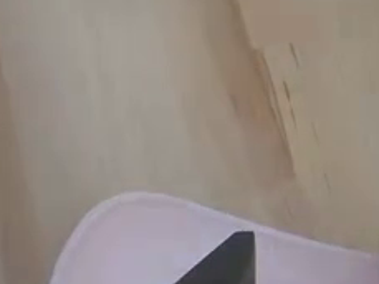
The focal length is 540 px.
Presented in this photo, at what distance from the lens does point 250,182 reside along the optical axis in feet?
0.850

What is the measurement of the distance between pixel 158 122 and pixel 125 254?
2.94 inches

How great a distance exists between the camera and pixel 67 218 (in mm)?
256

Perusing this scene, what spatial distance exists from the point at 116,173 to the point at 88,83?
0.163ft

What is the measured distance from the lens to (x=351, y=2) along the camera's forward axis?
294mm

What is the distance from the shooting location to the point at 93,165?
26.4 centimetres

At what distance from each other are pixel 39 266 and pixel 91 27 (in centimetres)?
12.3

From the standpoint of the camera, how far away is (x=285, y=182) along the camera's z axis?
259 millimetres

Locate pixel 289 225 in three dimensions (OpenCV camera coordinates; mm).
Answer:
(48, 40, 252)

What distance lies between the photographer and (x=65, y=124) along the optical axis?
0.891 ft

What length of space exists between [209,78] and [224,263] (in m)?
0.198

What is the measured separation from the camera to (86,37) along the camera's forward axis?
0.288 meters

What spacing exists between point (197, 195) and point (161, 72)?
6.8 centimetres

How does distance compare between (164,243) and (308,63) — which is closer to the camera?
(164,243)

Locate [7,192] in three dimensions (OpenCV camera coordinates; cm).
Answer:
(-8.1, 2.3, 26.1)

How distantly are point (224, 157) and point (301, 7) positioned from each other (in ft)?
0.322

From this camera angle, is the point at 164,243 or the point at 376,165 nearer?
the point at 164,243

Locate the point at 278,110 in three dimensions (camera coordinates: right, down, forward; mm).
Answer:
(46, -16, 272)

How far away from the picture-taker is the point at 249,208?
0.255 m

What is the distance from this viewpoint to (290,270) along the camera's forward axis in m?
0.244
